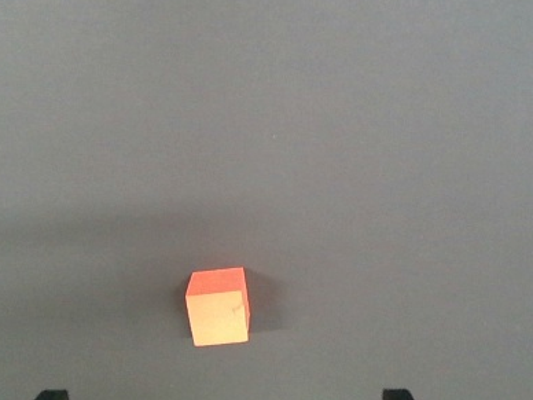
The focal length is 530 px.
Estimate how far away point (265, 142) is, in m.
0.565
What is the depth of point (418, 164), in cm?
56.9
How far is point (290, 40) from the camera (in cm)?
53.1
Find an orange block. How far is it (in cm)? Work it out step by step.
Pixel: (217, 307)
Edges: (214, 270), (221, 343)
Size in pixels = sqrt((221 - 214)^2 + (343 - 270)^2) = 73 px
True size: about 8.3 cm
Depth = focal length * true size / size in pixels = 530 * 8.3 / 73 = 60.3 cm
